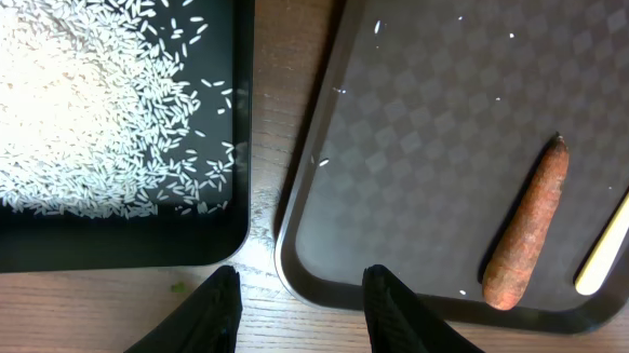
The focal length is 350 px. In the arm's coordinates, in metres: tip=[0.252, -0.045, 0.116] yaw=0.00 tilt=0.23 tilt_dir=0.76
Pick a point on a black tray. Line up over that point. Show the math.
Black tray: at (496, 65)
Going straight down, the gripper lands at: (262, 152)
Offset right in the image ~ 0.148 m
Offset up in the image ~ 0.054 m
Image right, in the arm's axes = (cos(yaw), sin(yaw)) = (cos(0.00), sin(0.00)) = (1.000, 0.000)
Image up, in the arm's axes = (-sin(yaw), cos(yaw)) = (0.000, 1.000)
Move = offset right * image right + offset up * image up = 0.148 * (1.000, 0.000) + 0.054 * (0.000, 1.000) = (0.148, 0.054) m
Target = tip + move = (0.252, -0.045) + (0.148, 0.054) = (0.400, 0.009) m
Length of the move = sqrt(0.148**2 + 0.054**2) = 0.158 m
Lined up already (within 0.02 m)? 0.158 >= 0.02, so no
